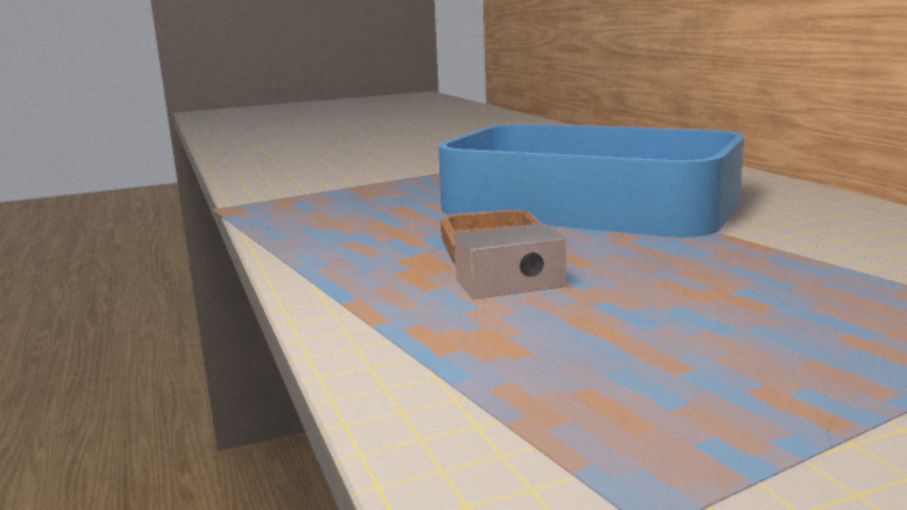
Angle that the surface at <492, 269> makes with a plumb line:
0 degrees
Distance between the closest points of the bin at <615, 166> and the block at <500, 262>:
111 millimetres
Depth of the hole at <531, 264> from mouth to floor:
21 millimetres
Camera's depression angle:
17 degrees
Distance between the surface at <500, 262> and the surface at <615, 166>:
178 millimetres
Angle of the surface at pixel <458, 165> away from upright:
0 degrees
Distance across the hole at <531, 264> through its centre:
17 millimetres
